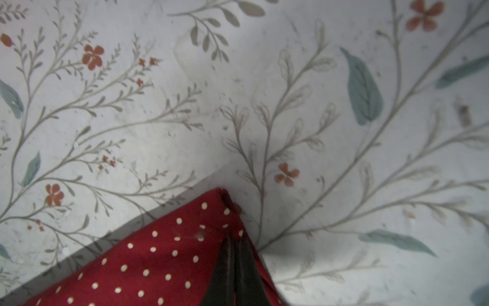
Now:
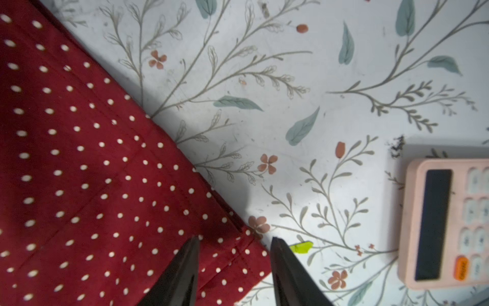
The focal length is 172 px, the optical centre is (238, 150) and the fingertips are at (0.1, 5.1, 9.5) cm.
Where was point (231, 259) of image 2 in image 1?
out of view
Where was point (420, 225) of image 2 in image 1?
out of view
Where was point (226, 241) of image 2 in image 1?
out of view
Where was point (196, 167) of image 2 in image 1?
out of view
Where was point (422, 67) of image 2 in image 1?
out of view
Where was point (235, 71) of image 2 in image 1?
[399, 199]
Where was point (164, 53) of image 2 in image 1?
[296, 167]
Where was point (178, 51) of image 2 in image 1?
[316, 166]
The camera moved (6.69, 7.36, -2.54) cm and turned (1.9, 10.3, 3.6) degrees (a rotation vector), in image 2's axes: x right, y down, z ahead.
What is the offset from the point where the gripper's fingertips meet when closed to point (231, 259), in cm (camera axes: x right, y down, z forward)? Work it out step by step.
Match in image 1: out of view, so can't triangulate
Estimated depth: about 13.1 cm
Right of the camera: about -0.5 cm
Down from the camera: about 7.8 cm
From the fingertips = (right, down, depth) - fingertips = (-0.5, 7.8, 13.1) - (0.1, 5.1, 9.5) = (-0.6, 2.7, 3.6) cm
Between the fingers? no
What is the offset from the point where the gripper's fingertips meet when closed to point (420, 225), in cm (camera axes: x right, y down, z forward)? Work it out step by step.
Match in image 1: out of view, so can't triangulate
Estimated depth: about 11.7 cm
Right of the camera: about 12.5 cm
Down from the camera: about 4.7 cm
From the fingertips = (right, down, depth) - fingertips = (12.5, 4.7, 11.7) - (0.1, 5.1, 9.5) = (12.4, -0.4, 2.2) cm
Between the fingers? no
